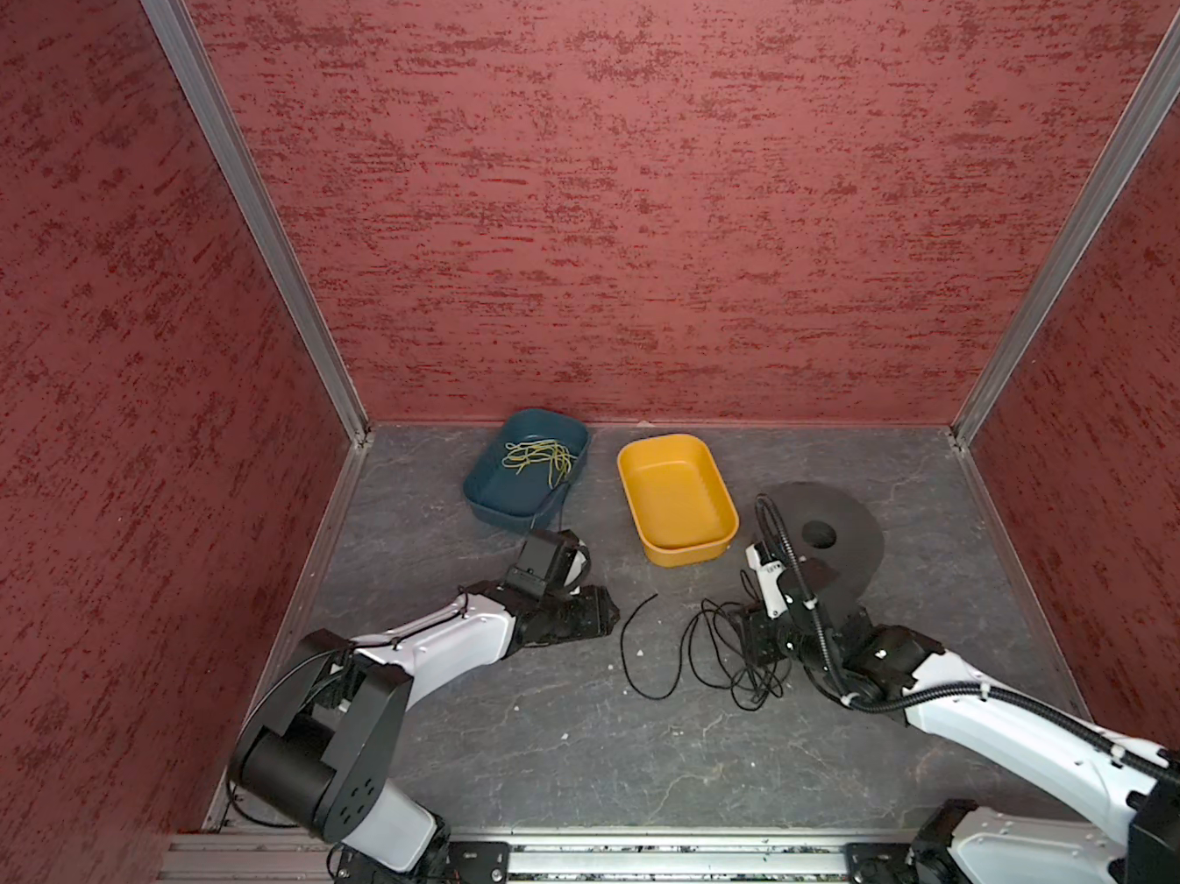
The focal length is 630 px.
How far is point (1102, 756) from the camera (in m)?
0.459
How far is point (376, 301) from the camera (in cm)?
106.9
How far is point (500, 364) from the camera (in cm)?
115.7
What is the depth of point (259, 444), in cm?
95.4
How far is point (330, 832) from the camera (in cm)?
44.8
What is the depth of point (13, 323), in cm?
57.5
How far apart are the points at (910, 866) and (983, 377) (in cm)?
83.0
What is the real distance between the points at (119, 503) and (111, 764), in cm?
28.5
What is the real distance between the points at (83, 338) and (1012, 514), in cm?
134.9
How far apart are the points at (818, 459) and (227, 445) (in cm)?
96.1
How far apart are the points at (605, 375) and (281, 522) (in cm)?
60.1
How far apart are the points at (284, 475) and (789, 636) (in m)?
0.829
